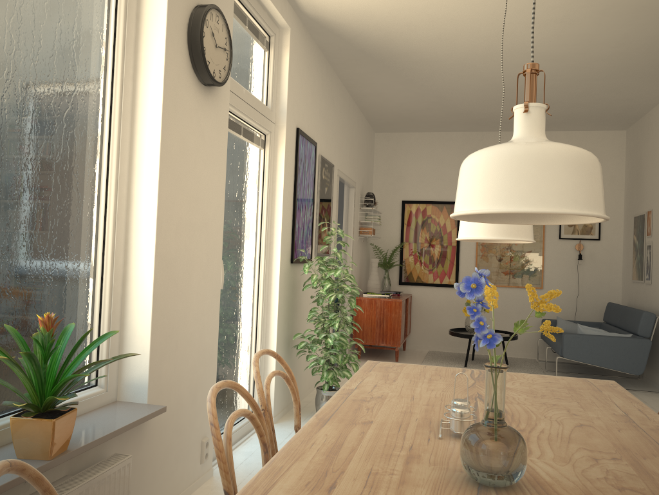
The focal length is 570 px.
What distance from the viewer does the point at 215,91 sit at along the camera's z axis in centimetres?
285

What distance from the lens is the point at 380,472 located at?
3.47 ft

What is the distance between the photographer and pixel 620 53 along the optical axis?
15.1 feet

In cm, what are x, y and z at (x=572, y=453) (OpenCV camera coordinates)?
(52, 45, 122)

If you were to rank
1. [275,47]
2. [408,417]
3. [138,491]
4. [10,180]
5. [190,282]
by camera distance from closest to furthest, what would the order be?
[408,417], [10,180], [138,491], [190,282], [275,47]

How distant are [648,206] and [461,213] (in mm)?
6233

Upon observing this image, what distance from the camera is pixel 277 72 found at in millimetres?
3993

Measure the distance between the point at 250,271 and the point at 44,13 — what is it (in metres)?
2.08

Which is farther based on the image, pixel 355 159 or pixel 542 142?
pixel 355 159

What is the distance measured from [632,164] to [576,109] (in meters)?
1.16

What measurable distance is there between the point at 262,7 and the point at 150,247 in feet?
6.71

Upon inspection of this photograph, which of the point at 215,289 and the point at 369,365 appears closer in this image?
the point at 369,365

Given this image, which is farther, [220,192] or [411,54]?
[411,54]

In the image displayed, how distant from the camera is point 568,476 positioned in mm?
1079

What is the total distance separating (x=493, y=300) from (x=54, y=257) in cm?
158

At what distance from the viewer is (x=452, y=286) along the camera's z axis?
7497mm

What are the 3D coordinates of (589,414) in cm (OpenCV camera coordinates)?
(71, 46, 155)

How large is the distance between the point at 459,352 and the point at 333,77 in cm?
403

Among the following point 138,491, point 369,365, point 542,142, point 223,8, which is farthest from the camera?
point 223,8

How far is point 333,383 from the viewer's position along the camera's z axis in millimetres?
4017

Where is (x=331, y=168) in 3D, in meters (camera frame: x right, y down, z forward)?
(0.01, -0.69, 5.28)

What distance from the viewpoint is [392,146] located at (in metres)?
7.77

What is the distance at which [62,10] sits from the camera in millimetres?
2009
